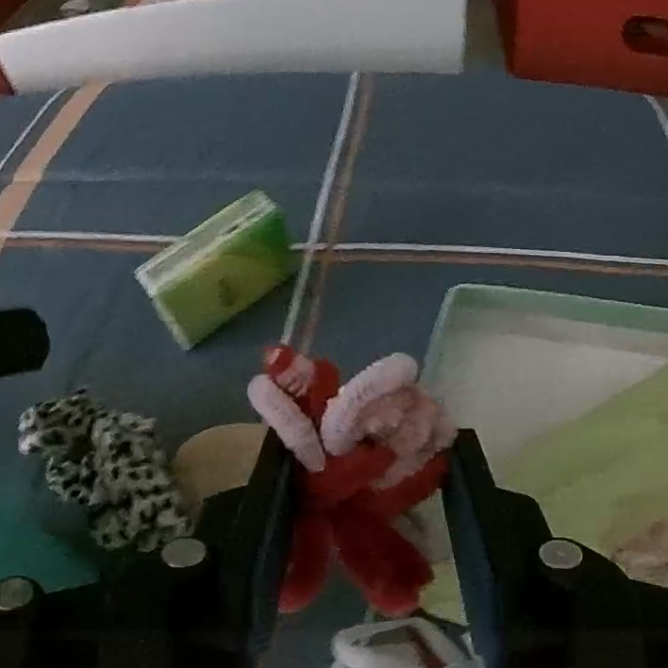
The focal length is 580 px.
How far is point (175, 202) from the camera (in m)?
0.311
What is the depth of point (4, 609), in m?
0.060
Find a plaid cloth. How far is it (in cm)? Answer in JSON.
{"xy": [413, 186], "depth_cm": 30.5}
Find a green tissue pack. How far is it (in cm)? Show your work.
Location: (230, 258)
Opposite edges: (158, 311), (285, 223)
Apparent size = sqrt((285 - 158)^2 + (311 - 223)^2) = 155 px
Physical size: about 6.6 cm
Depth = focal length * physical size / apparent size = 580 * 6.6 / 155 = 24.7 cm
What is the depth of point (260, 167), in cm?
32.2
